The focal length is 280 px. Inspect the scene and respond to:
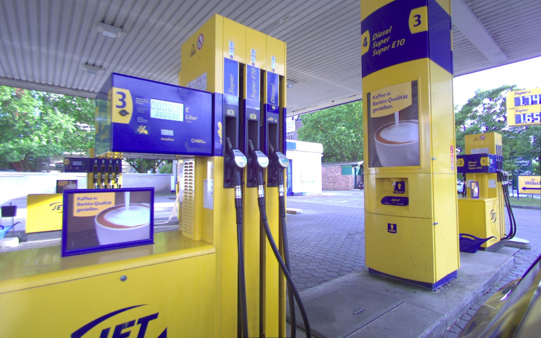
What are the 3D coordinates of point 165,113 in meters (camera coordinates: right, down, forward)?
(-0.55, -0.27, 1.52)

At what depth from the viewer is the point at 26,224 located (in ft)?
20.4

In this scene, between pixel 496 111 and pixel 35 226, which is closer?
pixel 35 226

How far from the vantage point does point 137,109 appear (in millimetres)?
1285

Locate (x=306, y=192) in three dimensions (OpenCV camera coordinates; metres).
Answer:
(3.43, 2.27, 24.36)

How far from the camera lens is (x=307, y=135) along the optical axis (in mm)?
40375

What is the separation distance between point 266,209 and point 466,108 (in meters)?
21.3

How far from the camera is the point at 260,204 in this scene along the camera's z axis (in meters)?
10.5

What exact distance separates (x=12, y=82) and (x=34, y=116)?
23.7m

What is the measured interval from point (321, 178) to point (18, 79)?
21351mm

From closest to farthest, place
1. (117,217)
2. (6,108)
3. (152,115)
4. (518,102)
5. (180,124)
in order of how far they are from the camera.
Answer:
(152,115)
(180,124)
(117,217)
(518,102)
(6,108)

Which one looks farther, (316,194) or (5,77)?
(316,194)

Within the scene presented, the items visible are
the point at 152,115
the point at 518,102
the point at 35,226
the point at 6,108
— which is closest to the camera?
the point at 152,115

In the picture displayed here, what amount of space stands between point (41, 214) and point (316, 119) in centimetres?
3589

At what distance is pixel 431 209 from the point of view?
14.1 metres

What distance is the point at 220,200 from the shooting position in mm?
18664

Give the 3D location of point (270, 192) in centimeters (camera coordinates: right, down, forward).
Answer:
(13, 99, 1078)

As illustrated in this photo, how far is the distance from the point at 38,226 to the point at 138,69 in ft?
23.5

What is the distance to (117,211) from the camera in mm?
7781

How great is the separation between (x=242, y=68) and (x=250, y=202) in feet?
31.0

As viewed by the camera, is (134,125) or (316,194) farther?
(316,194)

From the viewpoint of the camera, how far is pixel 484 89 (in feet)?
74.9

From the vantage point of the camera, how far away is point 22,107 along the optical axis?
27.9 meters
